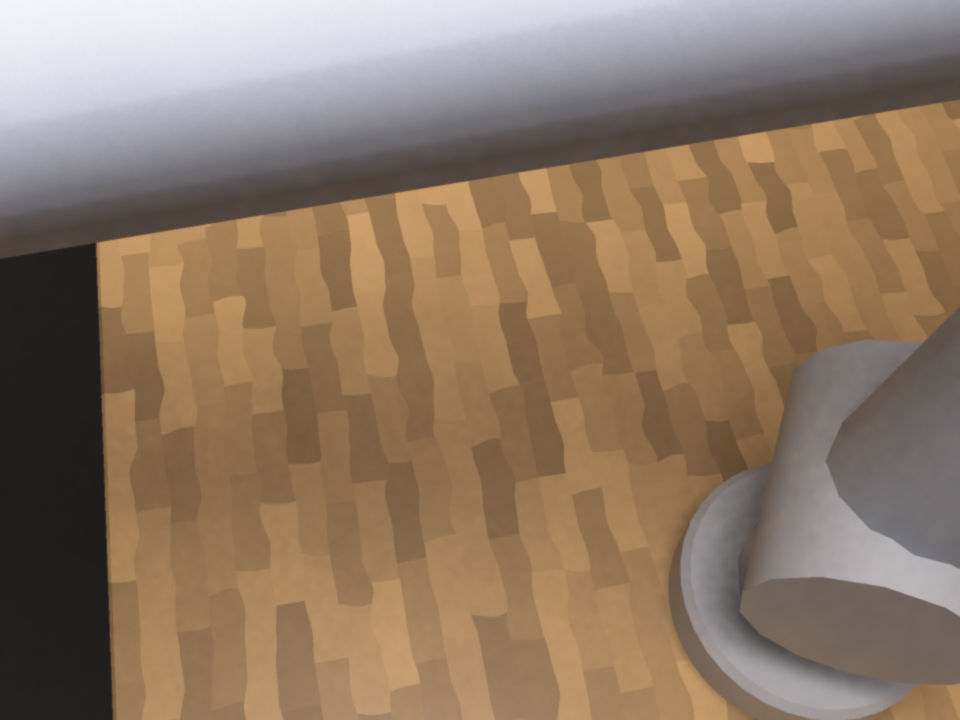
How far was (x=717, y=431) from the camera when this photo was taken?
617 mm

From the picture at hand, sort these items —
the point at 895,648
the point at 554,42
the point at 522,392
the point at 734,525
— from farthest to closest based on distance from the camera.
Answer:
the point at 522,392 → the point at 734,525 → the point at 895,648 → the point at 554,42

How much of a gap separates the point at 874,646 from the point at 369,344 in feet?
1.005

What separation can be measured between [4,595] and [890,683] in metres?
1.123

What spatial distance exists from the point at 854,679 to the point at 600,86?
0.428 m

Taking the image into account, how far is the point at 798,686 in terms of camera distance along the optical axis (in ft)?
1.698

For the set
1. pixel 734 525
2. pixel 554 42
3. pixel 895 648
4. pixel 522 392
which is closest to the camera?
pixel 554 42

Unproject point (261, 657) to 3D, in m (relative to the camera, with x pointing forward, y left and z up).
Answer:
(0.543, 0.104, -0.141)

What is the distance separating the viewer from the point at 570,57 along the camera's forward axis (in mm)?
163

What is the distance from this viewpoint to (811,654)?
1.565ft

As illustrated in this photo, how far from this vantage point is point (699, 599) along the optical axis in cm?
53.4

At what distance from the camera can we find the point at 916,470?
0.378m

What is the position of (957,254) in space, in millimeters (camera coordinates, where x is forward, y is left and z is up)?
(685, -287, 63)

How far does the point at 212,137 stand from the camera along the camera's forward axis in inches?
6.83

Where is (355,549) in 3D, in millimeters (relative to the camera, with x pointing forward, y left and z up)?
(571, 62, -95)

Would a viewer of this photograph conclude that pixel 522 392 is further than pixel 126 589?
Yes

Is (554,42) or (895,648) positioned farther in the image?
(895,648)

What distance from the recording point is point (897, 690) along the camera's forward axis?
1.705 ft

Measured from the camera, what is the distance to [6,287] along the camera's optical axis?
1550 mm

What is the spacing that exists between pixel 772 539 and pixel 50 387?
124.0cm

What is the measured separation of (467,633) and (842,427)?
214 millimetres

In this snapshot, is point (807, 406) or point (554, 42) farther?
point (807, 406)

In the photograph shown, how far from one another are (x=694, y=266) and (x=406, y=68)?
522mm
